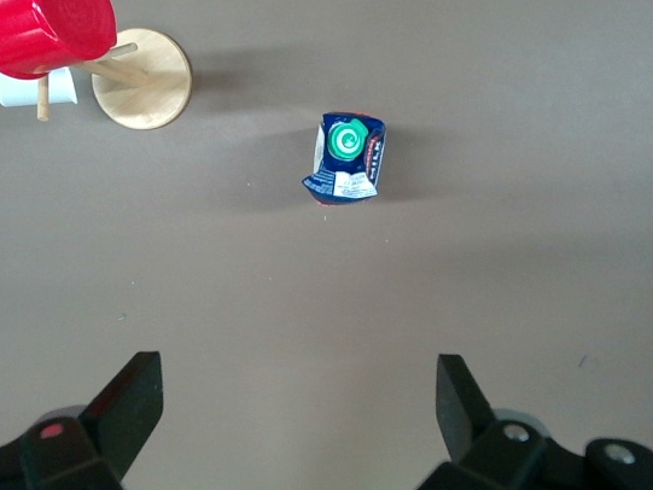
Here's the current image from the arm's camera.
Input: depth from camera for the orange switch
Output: Not in the image
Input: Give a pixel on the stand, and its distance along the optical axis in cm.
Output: (x=152, y=81), 58.6 cm
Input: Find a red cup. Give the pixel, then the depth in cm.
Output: (x=35, y=13), 28.5 cm
